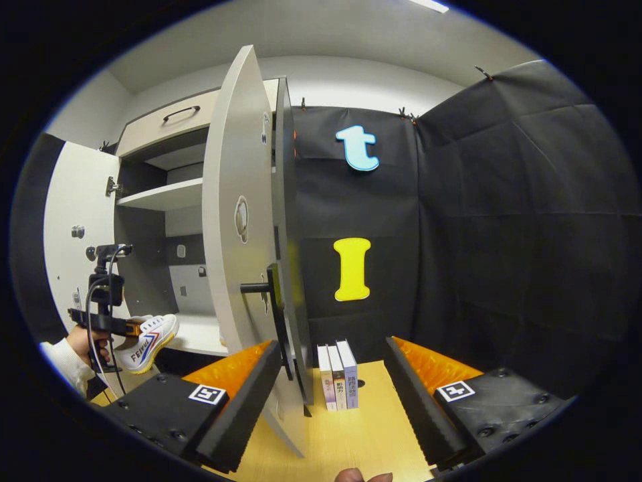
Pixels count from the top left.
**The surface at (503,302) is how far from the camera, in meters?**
Roughly 0.514 m.

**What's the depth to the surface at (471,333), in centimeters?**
Somewhere near 62.8 cm.

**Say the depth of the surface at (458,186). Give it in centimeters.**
The camera is 76.0 cm from the surface at (458,186).

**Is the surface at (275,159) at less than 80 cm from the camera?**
yep

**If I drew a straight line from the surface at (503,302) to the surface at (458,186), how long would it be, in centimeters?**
That's roughly 56.9 cm.

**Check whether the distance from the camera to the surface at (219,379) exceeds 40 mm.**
yep

